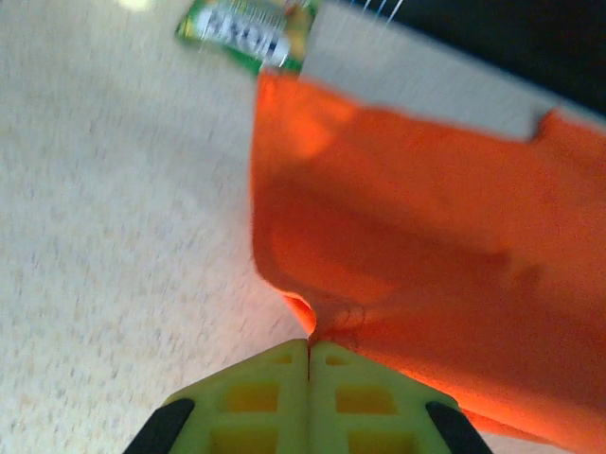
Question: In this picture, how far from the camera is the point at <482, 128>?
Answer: 0.461 m

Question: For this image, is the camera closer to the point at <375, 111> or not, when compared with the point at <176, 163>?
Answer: No

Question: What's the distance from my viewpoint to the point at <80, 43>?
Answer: 0.349 m

